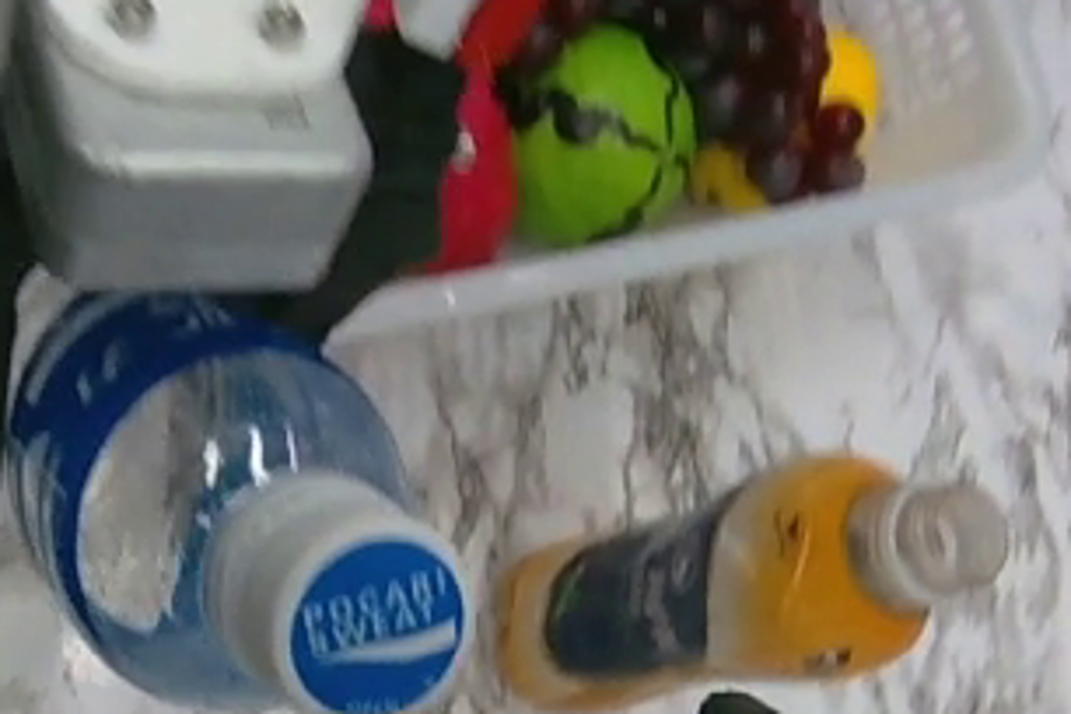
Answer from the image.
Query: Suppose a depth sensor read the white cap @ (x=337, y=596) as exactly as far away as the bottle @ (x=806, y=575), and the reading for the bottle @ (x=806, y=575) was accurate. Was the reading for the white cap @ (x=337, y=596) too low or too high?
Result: too high
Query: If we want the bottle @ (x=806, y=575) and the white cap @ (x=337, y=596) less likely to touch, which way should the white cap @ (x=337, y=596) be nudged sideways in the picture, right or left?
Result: left
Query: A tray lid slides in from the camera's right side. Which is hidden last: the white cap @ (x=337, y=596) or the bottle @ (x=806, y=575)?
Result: the white cap
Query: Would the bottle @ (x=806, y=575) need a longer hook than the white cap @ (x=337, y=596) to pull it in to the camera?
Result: yes
